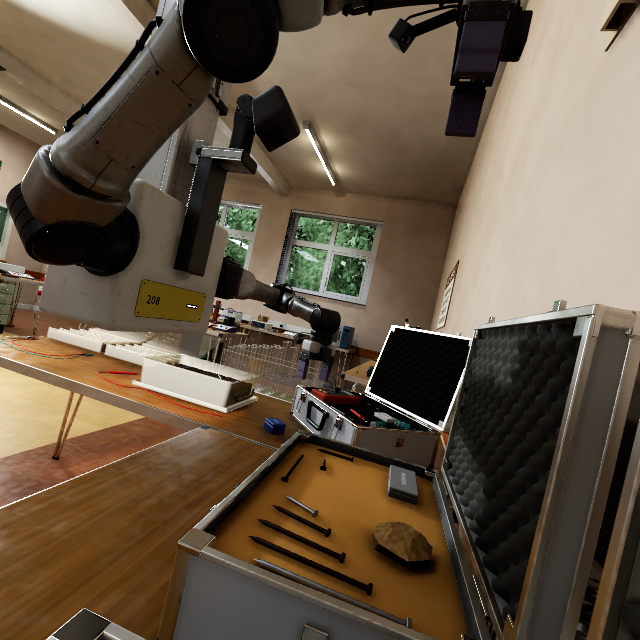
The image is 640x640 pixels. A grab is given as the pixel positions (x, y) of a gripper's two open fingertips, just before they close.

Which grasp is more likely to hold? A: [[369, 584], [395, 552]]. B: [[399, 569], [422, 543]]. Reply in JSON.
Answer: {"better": "B", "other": "finger_hits_object"}

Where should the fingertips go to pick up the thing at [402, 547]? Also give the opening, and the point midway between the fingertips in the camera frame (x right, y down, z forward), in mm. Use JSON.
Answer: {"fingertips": [[368, 530], [432, 570]], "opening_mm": 90, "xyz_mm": [100, 293, 444]}

